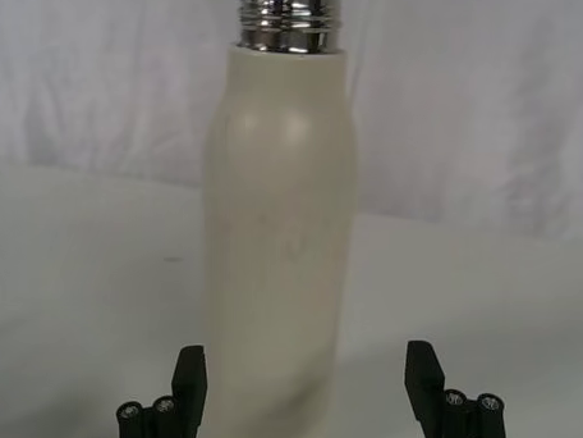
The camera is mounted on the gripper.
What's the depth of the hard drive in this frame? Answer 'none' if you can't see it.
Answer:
none
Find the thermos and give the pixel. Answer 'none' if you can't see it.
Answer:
[280, 252]
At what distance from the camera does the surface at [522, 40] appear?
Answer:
Roughly 20.0 in
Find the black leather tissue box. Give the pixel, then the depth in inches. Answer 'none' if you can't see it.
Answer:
none
